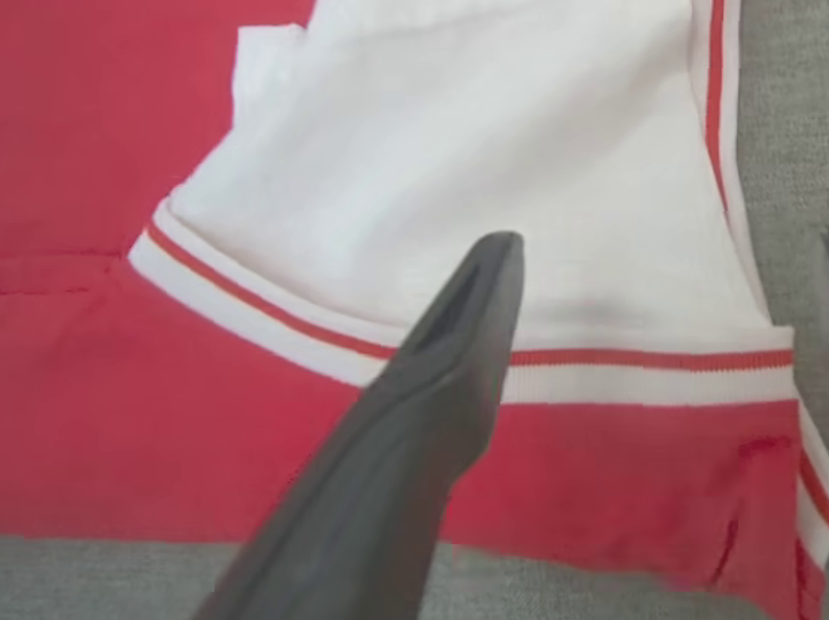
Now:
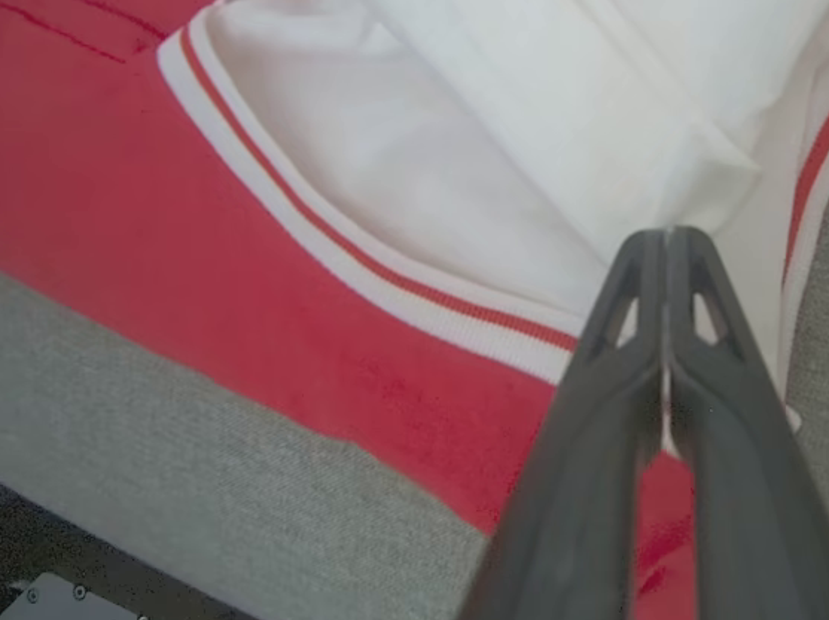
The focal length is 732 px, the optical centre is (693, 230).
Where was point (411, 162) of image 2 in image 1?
[384, 245]
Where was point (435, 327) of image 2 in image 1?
hidden
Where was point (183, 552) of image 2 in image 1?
out of view
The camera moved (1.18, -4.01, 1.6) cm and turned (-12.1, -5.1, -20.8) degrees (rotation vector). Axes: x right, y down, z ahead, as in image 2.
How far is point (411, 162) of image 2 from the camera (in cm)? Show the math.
In image 1: (384, 245)
Lens distortion: small
Without the rotation = (384, 245) rotated by (12.1, 5.1, 20.8) degrees = (491, -6)
Disparity in y = -6 − 162 = -168 px
Pixels from centre = -6 − 230 = -236 px
Depth = (focal length × move down − pixels from centre × move ahead) / disparity = (732 × (-4.01) − (-236) × 1.6) / (-168) = (-2935.32 − (-377.6)) / (-168) = -2557.72 / (-168) = 15.2 cm
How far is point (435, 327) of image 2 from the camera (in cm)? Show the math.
In image 1: hidden, so can't triangulate
Depth ≈ 14.7 cm
